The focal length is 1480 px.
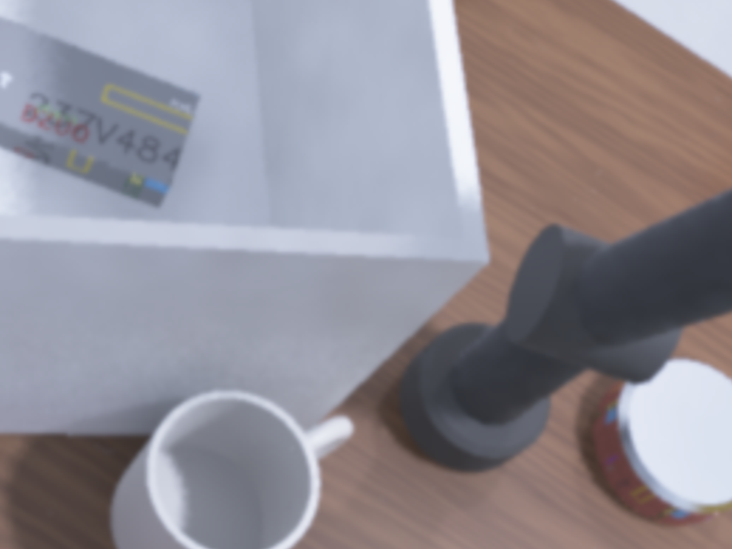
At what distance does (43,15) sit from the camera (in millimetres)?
779

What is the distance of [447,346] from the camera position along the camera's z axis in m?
0.748

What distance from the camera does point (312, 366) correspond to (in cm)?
64.2

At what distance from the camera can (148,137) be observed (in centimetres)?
74.4

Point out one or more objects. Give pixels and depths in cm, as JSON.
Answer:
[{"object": "box", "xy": [77, 111], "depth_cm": 73.5}, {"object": "can", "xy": [679, 442], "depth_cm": 77.4}, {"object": "mug", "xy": [219, 493], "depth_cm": 70.8}]

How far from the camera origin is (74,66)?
29.33 inches
